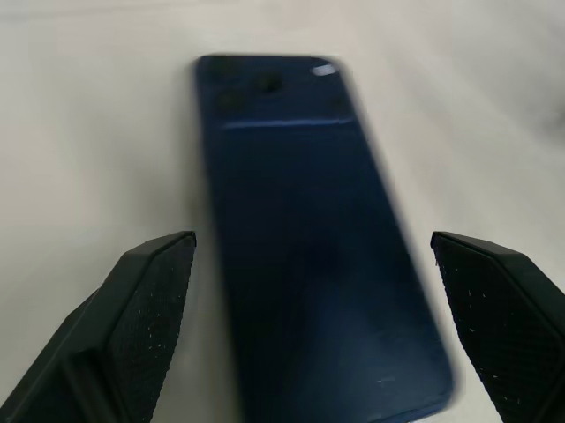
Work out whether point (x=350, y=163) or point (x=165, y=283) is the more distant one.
Point (x=350, y=163)
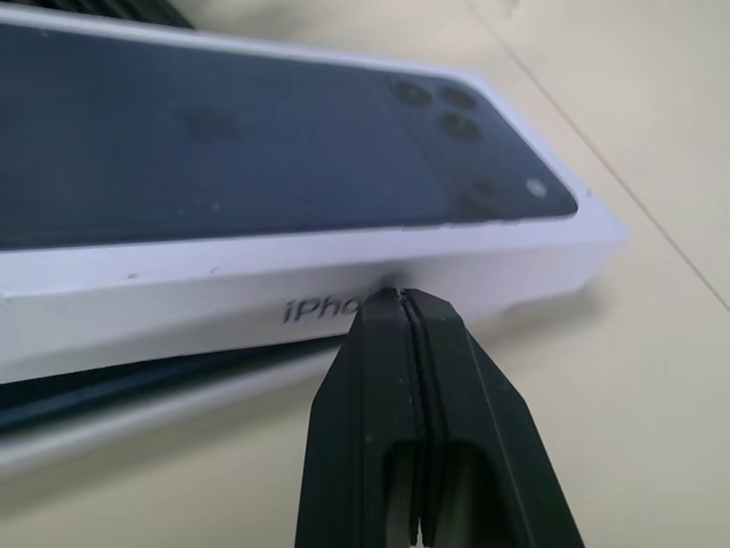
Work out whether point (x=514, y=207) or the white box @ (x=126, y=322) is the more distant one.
Point (x=514, y=207)
